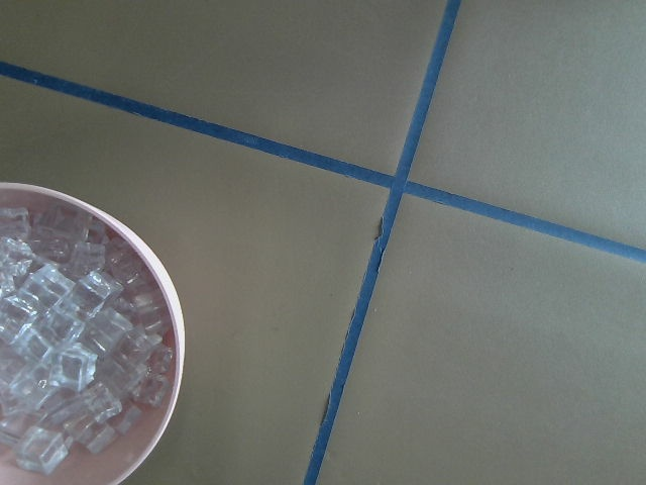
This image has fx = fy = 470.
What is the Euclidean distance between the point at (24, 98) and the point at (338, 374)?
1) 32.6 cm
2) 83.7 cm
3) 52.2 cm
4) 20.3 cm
1) 32.6 cm
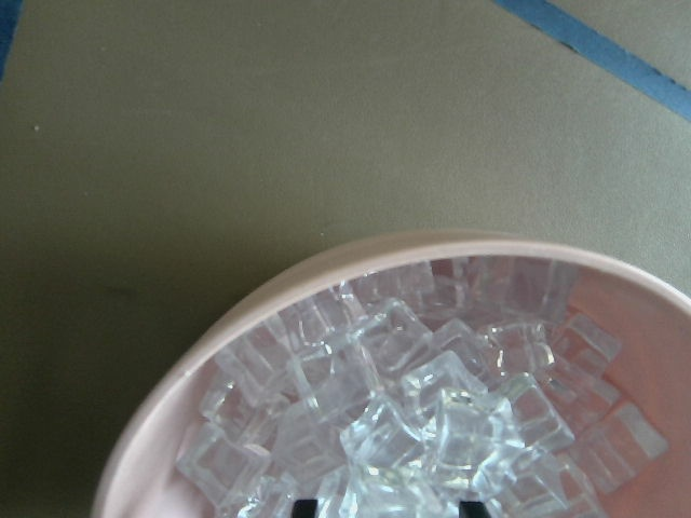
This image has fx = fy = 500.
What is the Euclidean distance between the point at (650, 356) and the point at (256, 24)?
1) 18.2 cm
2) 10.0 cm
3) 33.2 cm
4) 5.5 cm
1) 18.2 cm
